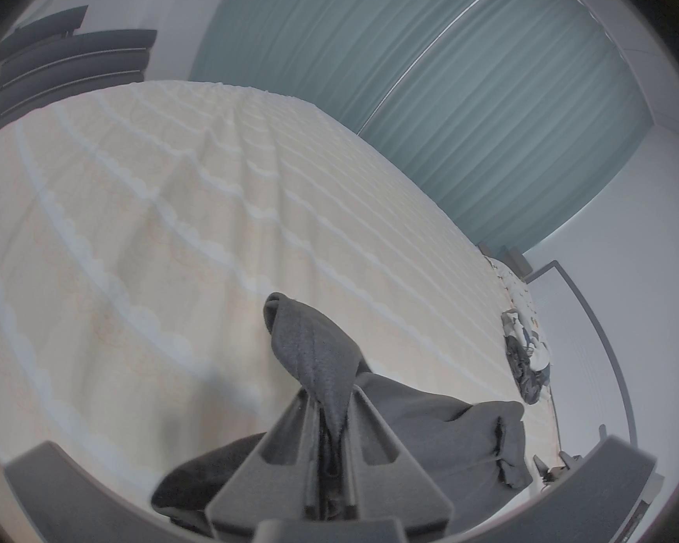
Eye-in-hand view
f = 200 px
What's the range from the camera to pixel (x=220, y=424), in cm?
~8.5 centimetres.
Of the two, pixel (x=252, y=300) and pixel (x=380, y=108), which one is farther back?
Pixel (x=380, y=108).
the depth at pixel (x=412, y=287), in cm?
~31.7 centimetres.
